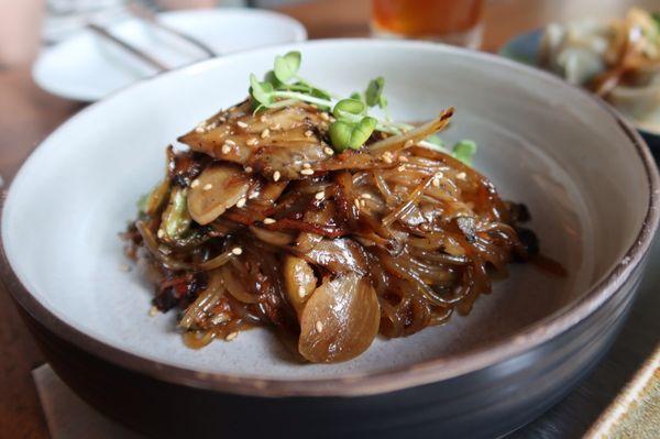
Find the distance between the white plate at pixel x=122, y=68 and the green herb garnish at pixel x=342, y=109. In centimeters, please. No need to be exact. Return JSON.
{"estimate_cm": 22}
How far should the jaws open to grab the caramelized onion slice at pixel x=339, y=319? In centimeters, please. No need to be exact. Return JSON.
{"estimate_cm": 2}
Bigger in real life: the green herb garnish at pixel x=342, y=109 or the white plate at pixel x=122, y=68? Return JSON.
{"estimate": "white plate"}
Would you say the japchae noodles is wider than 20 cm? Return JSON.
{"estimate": false}
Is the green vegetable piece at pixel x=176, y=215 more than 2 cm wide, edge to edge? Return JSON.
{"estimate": false}
